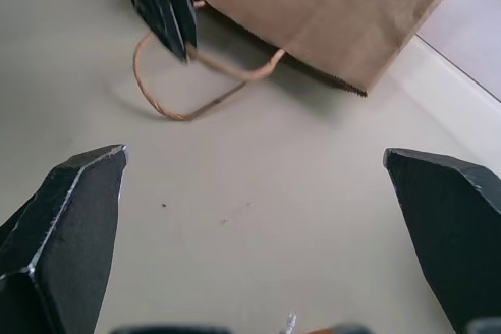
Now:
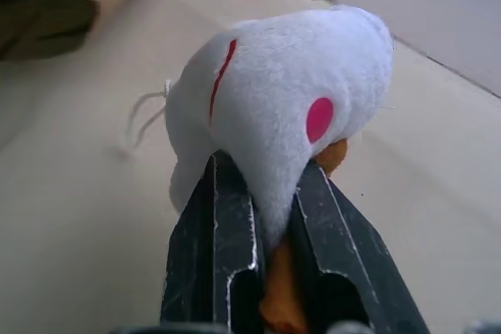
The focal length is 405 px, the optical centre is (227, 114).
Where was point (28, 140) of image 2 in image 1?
[296, 149]
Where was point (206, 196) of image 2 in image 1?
on the gripper
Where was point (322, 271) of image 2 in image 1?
on the gripper
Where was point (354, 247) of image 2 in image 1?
on the gripper
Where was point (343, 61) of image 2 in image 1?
out of view
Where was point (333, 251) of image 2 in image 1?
on the gripper
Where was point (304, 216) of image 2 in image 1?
on the gripper
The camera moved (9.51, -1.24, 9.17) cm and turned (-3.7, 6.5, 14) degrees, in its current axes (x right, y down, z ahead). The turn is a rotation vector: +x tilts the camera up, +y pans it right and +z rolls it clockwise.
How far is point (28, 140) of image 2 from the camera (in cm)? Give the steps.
Match in image 1: (296, 149)
Lens distortion: small
Without the rotation = (296, 149) rotated by (3.7, -6.5, -14) degrees = (253, 111)
Disparity in x = 253 − 28 = 225 px
Pixels from centre = 253 − 227 = 26 px
Depth = (focal length × move right − pixels from centre × move ahead) / disparity = (405 × 9.51 − 26 × 9.17) / 225 = (3851.55 − 238.42) / 225 = 3613.13 / 225 = 16.1 cm
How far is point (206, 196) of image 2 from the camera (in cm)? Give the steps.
Match in image 1: it moves with the camera, so can't triangulate
Estimated depth ≈ 7.0 cm
